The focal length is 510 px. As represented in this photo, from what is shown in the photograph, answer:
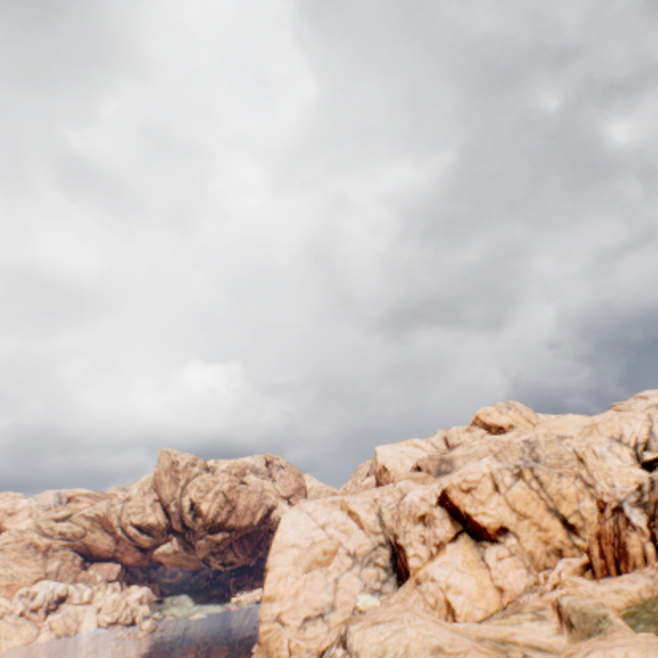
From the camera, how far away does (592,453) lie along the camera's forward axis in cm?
6591

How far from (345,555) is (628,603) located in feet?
145

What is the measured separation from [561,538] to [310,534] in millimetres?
33748

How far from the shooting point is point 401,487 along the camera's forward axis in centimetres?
7376

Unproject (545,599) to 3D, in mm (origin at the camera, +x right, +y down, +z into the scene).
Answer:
(15172, 18848, 34123)

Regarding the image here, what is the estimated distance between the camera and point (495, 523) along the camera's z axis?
58.9 m

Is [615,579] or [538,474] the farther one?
[538,474]

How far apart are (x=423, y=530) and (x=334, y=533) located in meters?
14.9

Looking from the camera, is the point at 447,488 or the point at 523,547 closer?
the point at 523,547

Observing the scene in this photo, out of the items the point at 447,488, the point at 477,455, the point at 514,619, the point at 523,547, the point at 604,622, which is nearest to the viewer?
the point at 604,622

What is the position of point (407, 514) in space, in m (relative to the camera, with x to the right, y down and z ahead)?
(10.80, 24.55, 66.46)

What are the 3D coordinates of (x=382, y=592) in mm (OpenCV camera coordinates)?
(7437, 34454, 66482)

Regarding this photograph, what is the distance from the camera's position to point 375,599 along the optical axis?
6477cm

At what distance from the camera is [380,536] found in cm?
7054

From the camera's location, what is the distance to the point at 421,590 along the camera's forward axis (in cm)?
5565

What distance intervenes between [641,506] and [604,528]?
4.66m

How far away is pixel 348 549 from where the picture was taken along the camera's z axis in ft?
233

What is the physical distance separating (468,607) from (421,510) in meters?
13.9

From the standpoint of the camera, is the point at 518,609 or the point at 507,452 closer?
the point at 518,609

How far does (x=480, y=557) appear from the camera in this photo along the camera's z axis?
59.3 m

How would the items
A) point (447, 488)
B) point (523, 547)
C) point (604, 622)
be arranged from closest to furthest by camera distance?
1. point (604, 622)
2. point (523, 547)
3. point (447, 488)

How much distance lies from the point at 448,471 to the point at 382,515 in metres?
11.8

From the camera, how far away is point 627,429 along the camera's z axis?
7151 cm
